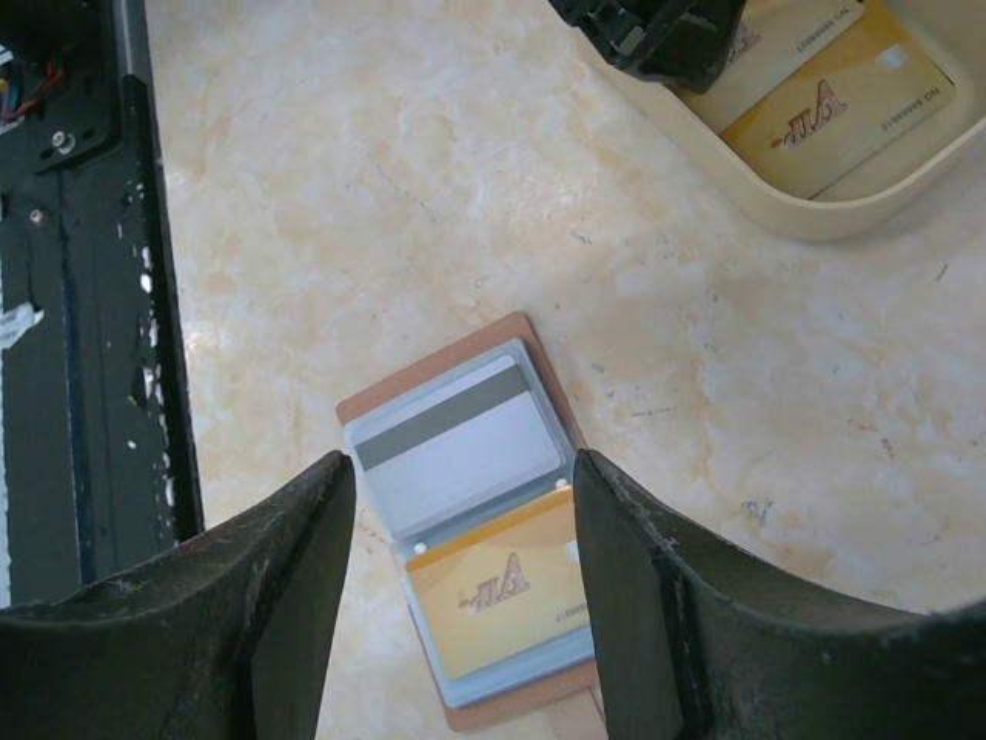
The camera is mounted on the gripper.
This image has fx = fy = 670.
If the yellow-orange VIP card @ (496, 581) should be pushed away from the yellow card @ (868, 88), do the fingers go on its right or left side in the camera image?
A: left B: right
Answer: B
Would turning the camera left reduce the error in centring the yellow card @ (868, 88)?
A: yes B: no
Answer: B
